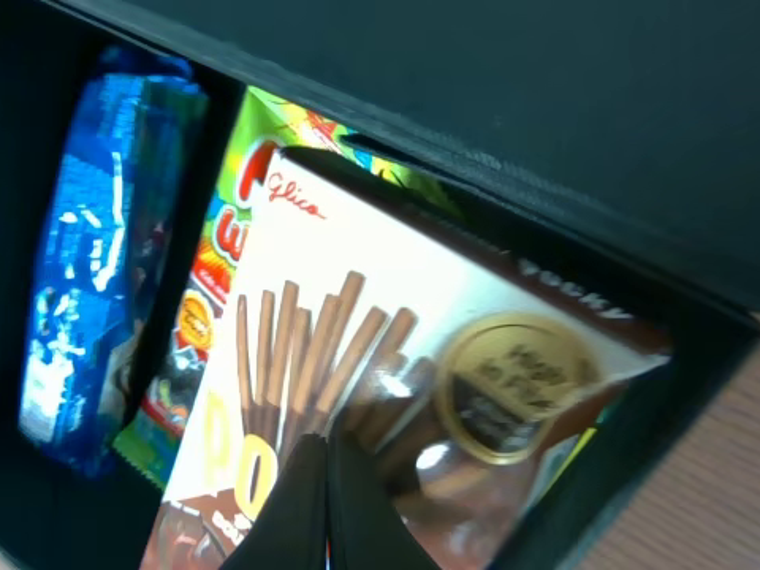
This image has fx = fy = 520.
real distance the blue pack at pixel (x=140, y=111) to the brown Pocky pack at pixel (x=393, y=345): 4.5 inches.
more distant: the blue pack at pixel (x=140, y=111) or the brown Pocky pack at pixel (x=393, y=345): The blue pack.
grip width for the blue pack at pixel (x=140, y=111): 1.7 inches.
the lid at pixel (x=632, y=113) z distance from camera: 3.3 inches.
